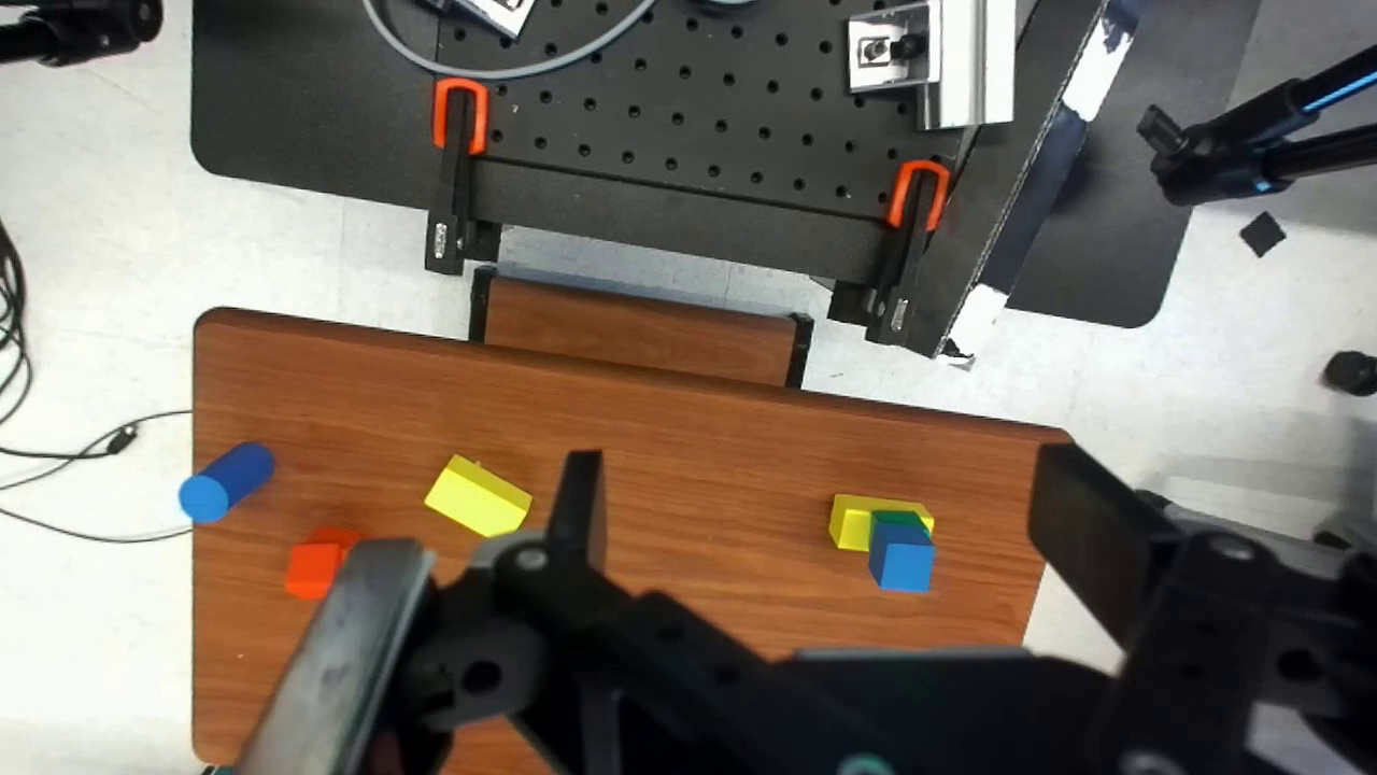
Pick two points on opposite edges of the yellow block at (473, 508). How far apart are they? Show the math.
Physical size ≈ 3.7 cm
Opposite edges: (463, 527), (494, 475)
Apparent size = √((494 - 463)² + (527 - 475)²) = 61 px
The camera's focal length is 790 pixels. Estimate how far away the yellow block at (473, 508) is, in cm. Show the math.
Distance = focal length × physical size / apparent size = 790 × 3.7 / 61 = 47.9 cm
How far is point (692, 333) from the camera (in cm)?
116.3
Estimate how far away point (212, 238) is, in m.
1.23
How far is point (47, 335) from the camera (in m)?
1.27
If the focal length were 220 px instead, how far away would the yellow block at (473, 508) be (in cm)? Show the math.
Distance = focal length × physical size / apparent size = 220 × 3.7 / 61 = 13.3 cm
